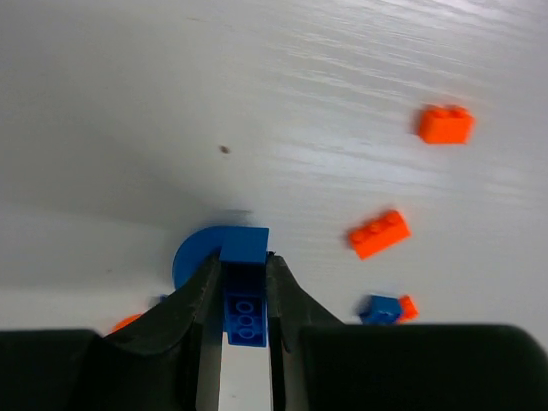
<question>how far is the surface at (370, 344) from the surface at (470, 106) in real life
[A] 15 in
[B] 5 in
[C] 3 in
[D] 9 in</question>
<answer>[B]</answer>
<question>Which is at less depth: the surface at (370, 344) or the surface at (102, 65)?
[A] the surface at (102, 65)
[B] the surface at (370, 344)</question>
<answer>[B]</answer>
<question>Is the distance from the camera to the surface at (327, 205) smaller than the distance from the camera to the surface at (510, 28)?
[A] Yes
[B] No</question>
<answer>[B]</answer>
